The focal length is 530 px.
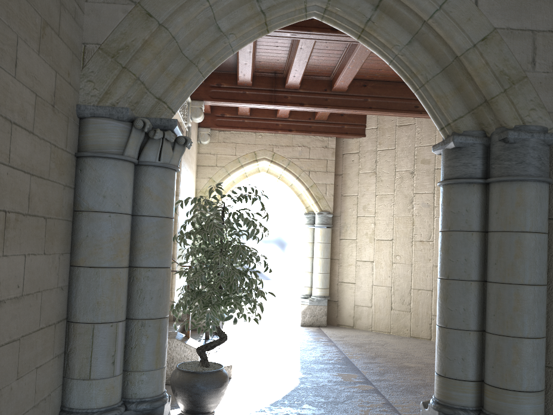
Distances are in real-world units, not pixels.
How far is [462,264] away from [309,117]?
19.3 ft

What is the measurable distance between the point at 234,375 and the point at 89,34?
3.36 metres

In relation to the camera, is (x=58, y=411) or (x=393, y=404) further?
(x=393, y=404)

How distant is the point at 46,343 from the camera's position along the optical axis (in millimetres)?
1989

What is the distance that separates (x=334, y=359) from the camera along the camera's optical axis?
567 centimetres

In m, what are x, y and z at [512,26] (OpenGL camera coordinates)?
(1.07, 0.82, -2.43)

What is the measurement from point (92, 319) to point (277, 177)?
20.5 ft

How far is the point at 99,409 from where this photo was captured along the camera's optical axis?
2163mm

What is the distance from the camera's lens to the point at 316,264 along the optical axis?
8117 millimetres

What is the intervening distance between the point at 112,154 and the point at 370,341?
5449 mm

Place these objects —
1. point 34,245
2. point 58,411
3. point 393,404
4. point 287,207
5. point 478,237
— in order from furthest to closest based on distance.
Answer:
point 287,207, point 393,404, point 478,237, point 58,411, point 34,245

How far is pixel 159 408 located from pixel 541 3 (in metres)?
2.54

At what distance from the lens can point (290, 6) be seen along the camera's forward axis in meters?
2.53

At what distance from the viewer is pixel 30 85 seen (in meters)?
1.76

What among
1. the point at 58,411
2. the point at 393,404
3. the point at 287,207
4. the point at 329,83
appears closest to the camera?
the point at 58,411

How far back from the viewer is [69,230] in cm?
221

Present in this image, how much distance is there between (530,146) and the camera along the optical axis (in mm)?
2362

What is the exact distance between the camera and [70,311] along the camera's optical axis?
219 cm

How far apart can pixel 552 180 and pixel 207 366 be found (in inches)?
97.5

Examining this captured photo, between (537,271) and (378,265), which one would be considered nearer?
(537,271)

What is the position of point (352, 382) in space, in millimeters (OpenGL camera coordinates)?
(684, -1566, -4686)

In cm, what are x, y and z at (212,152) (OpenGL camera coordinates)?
(-99, 84, -812)
